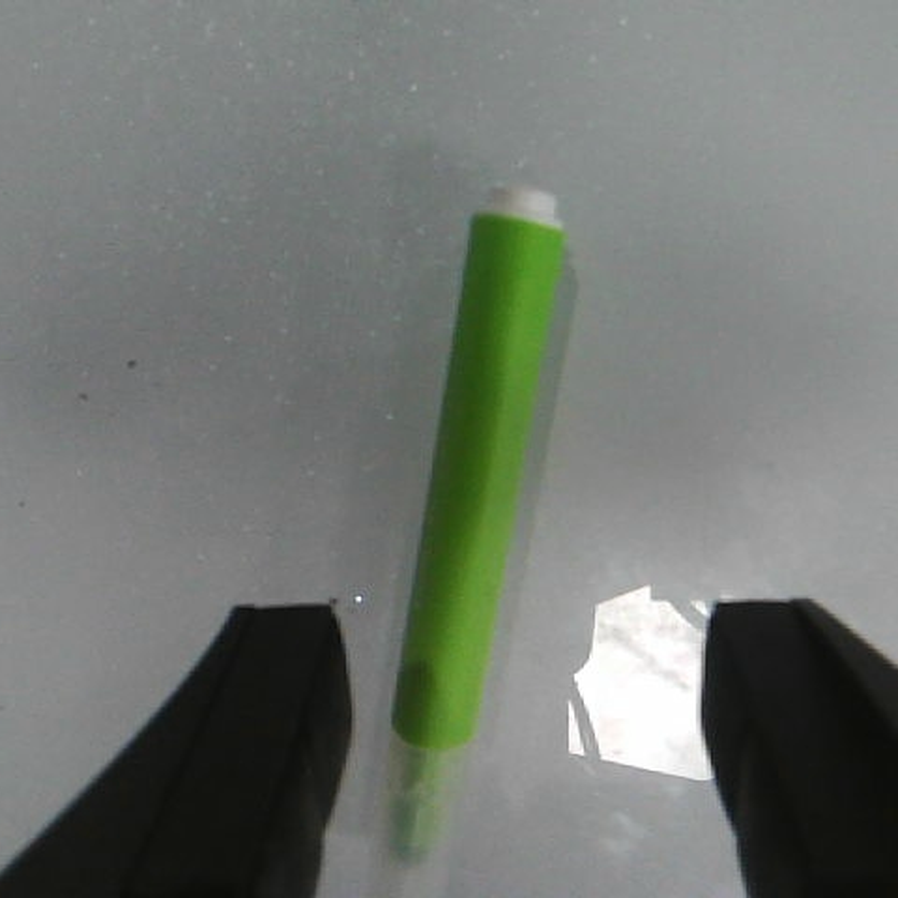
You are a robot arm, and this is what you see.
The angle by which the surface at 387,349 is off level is 0°.
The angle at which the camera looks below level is 80°.
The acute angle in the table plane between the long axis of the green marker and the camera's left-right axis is 81°.
